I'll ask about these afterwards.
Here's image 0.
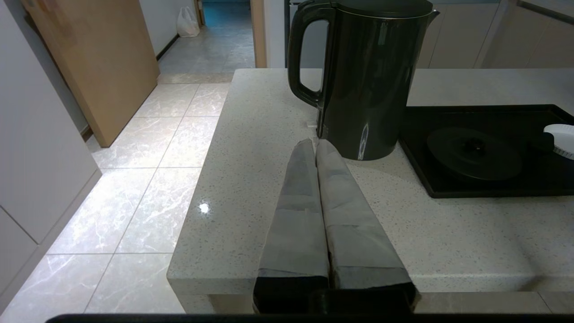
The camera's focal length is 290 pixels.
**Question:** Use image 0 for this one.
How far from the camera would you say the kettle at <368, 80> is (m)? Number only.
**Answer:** 0.397

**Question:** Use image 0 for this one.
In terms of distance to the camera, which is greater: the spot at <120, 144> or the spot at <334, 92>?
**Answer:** spot at <120, 144>

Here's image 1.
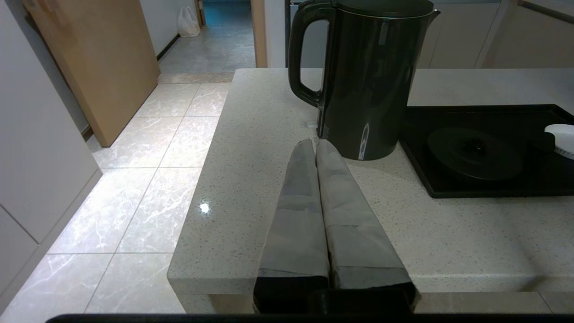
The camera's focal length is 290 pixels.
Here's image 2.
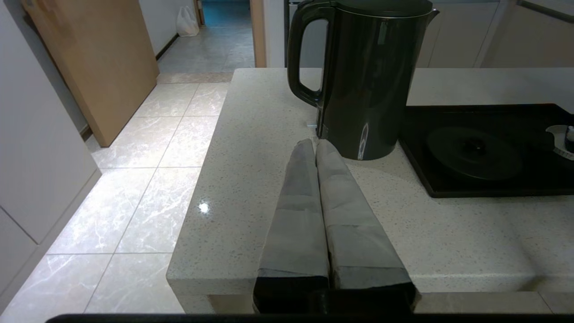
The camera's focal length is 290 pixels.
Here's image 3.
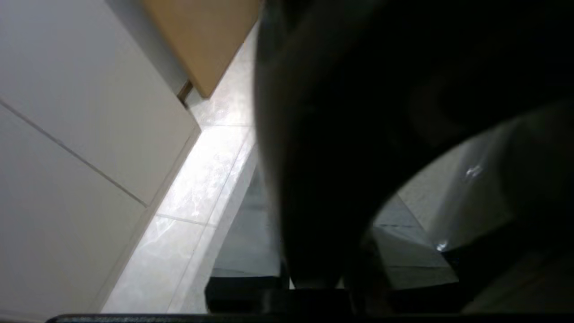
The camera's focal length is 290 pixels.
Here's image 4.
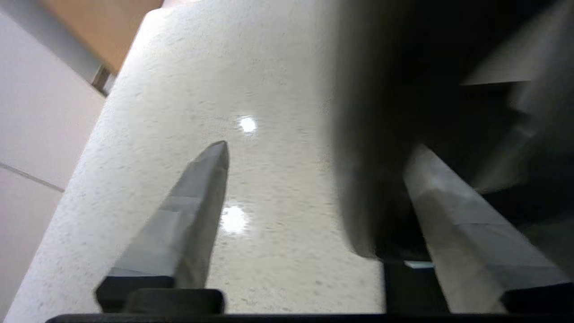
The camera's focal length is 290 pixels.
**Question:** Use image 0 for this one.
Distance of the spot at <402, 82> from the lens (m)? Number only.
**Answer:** 0.404

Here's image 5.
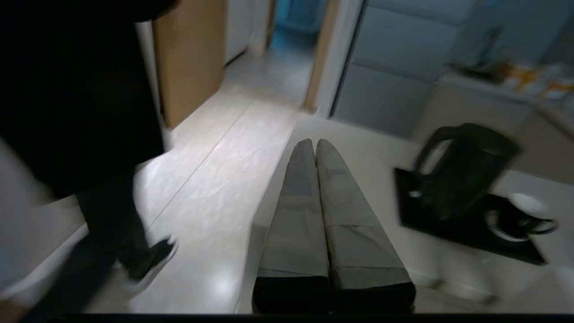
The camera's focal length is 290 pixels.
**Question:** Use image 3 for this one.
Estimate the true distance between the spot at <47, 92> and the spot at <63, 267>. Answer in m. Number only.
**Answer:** 0.647

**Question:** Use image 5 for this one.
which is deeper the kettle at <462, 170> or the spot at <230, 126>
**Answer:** spot at <230, 126>

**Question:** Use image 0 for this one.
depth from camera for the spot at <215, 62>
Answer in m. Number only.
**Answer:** 3.399

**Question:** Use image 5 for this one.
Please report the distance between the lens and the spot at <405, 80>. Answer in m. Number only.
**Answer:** 1.988

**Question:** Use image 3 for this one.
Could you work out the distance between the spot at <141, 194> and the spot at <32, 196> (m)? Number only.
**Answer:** 0.454

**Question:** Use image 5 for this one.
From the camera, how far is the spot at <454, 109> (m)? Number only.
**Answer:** 2.072

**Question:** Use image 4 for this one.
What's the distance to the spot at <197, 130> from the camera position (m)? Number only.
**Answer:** 0.326

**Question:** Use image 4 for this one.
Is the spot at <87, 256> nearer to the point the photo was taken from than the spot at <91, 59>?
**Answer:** Yes

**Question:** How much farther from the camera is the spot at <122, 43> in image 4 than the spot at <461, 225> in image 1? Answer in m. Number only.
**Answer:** 1.468

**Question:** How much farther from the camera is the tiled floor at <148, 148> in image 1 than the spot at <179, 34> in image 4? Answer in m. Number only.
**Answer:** 1.569

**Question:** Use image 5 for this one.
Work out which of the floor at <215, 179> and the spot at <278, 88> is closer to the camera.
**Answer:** floor at <215, 179>

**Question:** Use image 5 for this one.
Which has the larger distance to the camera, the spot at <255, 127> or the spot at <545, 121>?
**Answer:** spot at <255, 127>

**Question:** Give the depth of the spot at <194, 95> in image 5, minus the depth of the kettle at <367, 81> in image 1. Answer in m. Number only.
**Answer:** 2.287

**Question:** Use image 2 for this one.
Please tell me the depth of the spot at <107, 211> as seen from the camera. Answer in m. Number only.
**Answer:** 1.551

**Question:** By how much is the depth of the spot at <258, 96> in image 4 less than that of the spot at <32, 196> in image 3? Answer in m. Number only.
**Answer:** 0.658

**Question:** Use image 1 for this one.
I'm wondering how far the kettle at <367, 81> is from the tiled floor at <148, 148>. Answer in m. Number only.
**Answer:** 1.921

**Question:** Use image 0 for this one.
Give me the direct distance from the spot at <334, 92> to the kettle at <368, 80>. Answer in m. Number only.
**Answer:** 0.057

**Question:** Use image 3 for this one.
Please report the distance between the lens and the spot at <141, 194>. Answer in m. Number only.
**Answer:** 1.409

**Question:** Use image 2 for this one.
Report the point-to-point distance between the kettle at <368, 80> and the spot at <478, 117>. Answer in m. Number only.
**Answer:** 0.322

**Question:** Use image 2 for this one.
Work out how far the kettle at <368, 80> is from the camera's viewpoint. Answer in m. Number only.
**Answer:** 0.397

